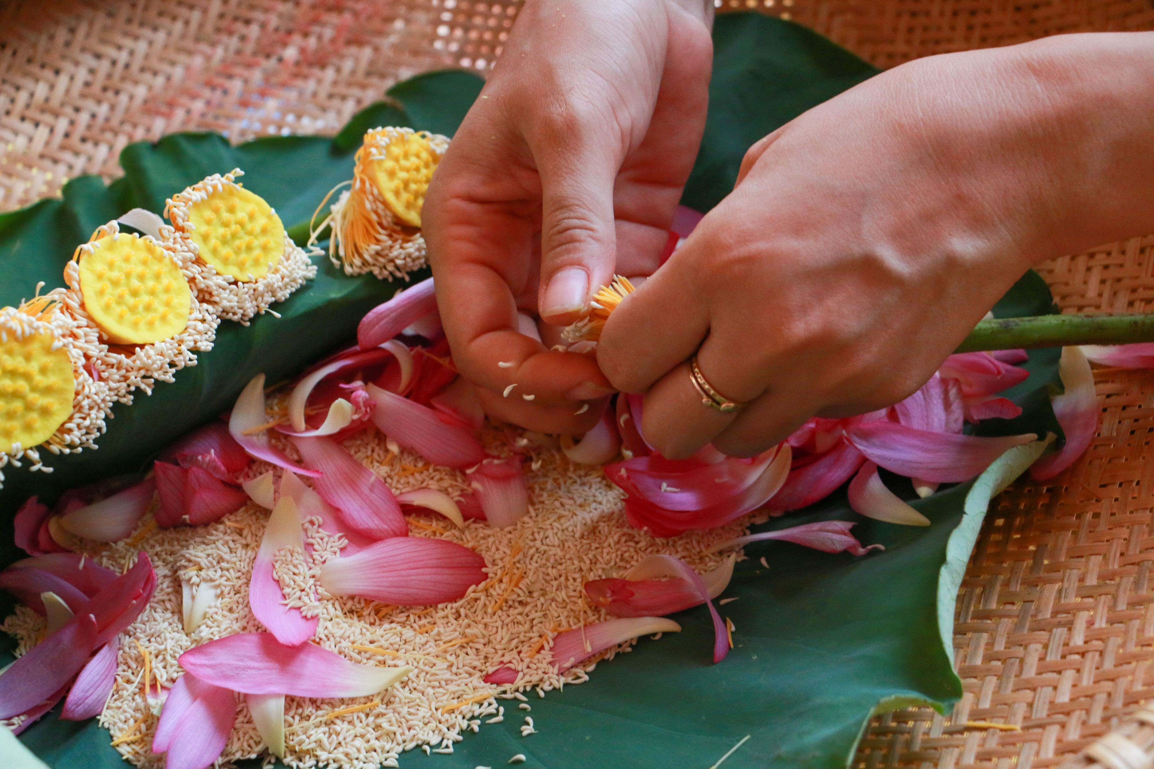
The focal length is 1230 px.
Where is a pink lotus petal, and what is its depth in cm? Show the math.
Pixel: (285, 668)
Edges: (179, 658), (401, 679)
Apparent size = sqrt((401 - 179)**2 + (679 - 658)**2) = 223 px
Physical size ~ 5.4 cm
Distance from the camera = focal length * physical size / apparent size = 1230 * 5.4 / 223 = 29.8 cm
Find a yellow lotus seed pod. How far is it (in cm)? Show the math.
Pixel: (134, 287)
Edges: (91, 243), (174, 334)
Apparent size = sqrt((174 - 91)**2 + (334 - 243)**2) = 123 px
Physical size ~ 3.1 cm
Distance from the camera = focal length * physical size / apparent size = 1230 * 3.1 / 123 = 31.0 cm
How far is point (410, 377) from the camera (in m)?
0.35
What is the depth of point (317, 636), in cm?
30.6
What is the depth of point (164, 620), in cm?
31.2
